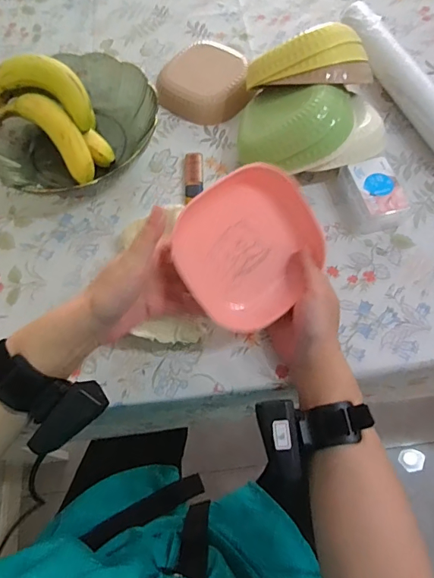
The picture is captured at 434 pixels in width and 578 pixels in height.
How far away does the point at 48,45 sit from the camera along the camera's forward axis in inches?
27.98

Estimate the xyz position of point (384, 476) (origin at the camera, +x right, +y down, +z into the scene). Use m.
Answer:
(0.139, 0.156, 0.356)

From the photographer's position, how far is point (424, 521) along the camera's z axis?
3.376 ft

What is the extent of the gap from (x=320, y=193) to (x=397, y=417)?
0.82 m

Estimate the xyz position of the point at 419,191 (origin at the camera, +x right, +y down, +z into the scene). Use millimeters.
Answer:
(256, -123, 541)

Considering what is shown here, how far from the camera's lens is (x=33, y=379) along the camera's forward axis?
355mm

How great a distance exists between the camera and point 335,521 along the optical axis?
363mm

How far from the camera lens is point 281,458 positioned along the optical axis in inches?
15.09

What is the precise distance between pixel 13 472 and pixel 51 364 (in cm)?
91.4

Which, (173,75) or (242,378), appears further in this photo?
(173,75)

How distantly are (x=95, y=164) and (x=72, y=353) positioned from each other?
0.30 m

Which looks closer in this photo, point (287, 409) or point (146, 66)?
point (287, 409)

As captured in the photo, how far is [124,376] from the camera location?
1.512 ft

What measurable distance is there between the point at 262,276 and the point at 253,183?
0.09 meters

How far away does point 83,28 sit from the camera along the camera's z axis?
73.0 cm

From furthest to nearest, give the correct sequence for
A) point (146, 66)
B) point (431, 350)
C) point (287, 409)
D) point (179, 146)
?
1. point (146, 66)
2. point (179, 146)
3. point (431, 350)
4. point (287, 409)

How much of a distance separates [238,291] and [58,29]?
61.0cm

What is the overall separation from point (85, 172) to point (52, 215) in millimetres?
73

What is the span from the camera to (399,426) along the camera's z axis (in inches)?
44.20

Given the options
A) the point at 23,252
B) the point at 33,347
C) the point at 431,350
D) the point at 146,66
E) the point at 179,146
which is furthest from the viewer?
the point at 146,66

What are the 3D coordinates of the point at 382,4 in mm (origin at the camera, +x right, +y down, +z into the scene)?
(275, -475, 714)

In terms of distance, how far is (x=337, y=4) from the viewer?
0.72 meters

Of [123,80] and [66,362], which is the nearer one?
[66,362]
